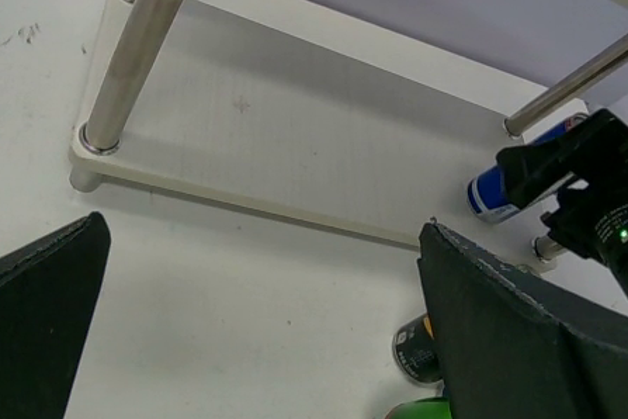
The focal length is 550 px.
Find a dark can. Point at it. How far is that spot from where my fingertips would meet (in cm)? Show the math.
Where the fingertips would meet: pixel (261, 232), depth ≈ 14.9 cm
Dark can: pixel (415, 339), depth ≈ 48.7 cm
Forward = object depth − fingertip depth = 48.7 − 14.9 = 33.8 cm
Right of the fingertips ≈ 12.3 cm
Down from the fingertips ≈ 13.6 cm
Distance = √(forward² + right² + down²) = √(33.8² + 12.3² + 13.6²) = 38.5 cm
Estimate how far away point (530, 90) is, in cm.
86.3
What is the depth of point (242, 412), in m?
0.42
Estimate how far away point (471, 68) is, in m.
0.81
